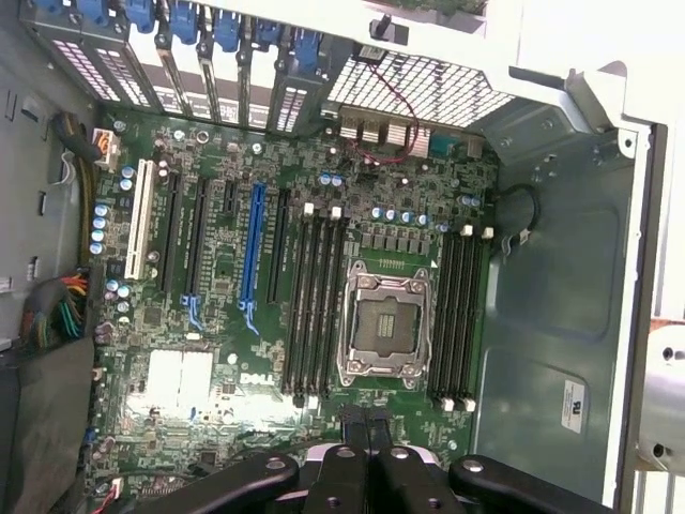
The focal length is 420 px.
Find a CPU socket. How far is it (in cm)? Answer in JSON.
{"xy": [383, 342], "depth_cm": 35.1}
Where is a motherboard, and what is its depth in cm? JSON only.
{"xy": [293, 281], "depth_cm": 33.6}
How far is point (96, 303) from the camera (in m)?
0.291
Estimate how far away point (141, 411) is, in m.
0.311
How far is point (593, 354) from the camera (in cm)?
25.2
